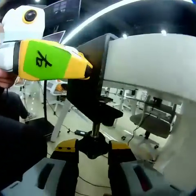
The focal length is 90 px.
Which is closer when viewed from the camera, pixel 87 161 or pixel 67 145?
pixel 67 145

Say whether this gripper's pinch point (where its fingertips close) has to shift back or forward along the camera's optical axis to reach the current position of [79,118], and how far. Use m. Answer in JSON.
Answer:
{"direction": "forward", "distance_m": 1.418}

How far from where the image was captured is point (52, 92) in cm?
130.9

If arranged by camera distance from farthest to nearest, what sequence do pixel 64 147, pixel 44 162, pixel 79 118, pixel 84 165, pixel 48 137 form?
1. pixel 79 118
2. pixel 48 137
3. pixel 84 165
4. pixel 64 147
5. pixel 44 162

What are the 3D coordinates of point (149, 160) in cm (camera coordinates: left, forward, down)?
(-60.8, 66.3, 72.5)

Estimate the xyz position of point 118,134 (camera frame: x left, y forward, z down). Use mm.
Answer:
(-317, 1231, 567)

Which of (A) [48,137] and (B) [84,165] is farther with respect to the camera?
(A) [48,137]

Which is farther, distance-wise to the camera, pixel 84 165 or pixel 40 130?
pixel 40 130

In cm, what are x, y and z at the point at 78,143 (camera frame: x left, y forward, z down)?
(2.3, 9.5, 5.6)

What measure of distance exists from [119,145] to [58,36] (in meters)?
0.934

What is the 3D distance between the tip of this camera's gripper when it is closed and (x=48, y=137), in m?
0.930

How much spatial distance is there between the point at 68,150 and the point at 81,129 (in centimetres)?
122.1

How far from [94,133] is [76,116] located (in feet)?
5.197

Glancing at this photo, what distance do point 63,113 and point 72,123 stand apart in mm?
647

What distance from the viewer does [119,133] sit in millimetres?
1280

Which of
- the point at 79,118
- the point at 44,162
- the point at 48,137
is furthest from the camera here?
the point at 79,118

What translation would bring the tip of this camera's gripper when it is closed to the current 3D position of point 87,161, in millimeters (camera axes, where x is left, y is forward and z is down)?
(103, 545, 561)

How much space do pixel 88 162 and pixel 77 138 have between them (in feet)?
1.222

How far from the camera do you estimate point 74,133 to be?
1.047 m

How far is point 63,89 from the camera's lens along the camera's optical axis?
4.874 feet

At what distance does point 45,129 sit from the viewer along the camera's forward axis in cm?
83.5

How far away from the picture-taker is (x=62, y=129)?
1071 mm

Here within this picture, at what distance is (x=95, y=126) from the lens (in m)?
0.089

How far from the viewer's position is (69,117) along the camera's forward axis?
1470 mm

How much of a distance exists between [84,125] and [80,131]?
0.731 feet

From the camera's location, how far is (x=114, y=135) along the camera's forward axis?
1.190m
